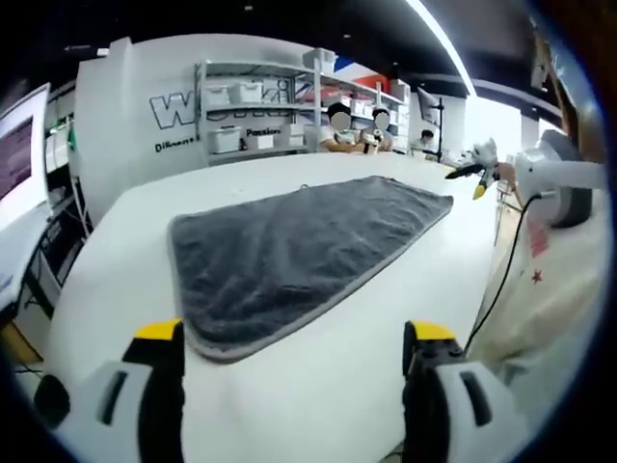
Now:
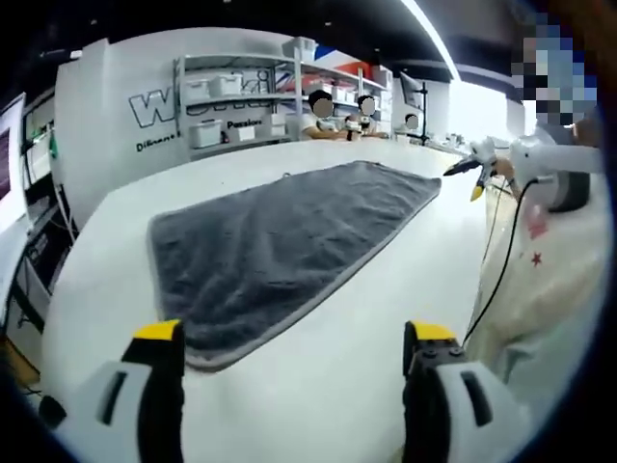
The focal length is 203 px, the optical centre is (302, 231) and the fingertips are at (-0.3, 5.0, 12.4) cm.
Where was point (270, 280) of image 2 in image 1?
[285, 283]
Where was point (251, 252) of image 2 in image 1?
[268, 257]
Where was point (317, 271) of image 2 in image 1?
[330, 278]
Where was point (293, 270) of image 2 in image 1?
[308, 276]
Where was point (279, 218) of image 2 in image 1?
[296, 227]
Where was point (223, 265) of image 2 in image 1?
[242, 268]
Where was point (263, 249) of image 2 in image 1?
[280, 255]
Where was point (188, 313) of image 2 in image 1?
[206, 309]
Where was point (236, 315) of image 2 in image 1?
[253, 313]
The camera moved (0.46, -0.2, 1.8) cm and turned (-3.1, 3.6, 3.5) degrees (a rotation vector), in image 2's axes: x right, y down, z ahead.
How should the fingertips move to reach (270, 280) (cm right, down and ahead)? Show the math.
In image 1: (285, 283)
Lens distortion: small
Without the rotation = (285, 283) rotated by (3.1, -3.6, -3.5) degrees = (275, 273)
Disparity in y = 273 − 280 = -7 px, too small to triangulate
Estimated depth ≈ 20.2 cm
Right of the camera ≈ -3.3 cm
Down from the camera ≈ 5.0 cm
From the fingertips = (right, down, depth) − fingertips = (-3.3, 5.0, 20.2) − (-0.3, 5.0, 12.4) = (-3.0, 0.0, 7.8) cm
Would the fingertips close on that exact spot? no
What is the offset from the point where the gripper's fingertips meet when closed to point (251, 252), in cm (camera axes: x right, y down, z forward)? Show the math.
In image 1: (268, 257)
Lens distortion: small
Without the rotation = (268, 257) rotated by (3.1, -3.6, -3.5) degrees = (256, 249)
Disparity in x = 256 − 251 = 5 px, too small to triangulate
Estimated depth ≈ 24.3 cm
Right of the camera ≈ -6.3 cm
Down from the camera ≈ 2.6 cm
From the fingertips = (right, down, depth) − fingertips = (-6.3, 2.6, 24.3) − (-0.3, 5.0, 12.4) = (-6.0, -2.4, 11.9) cm
Would the fingertips close on that exact spot? no
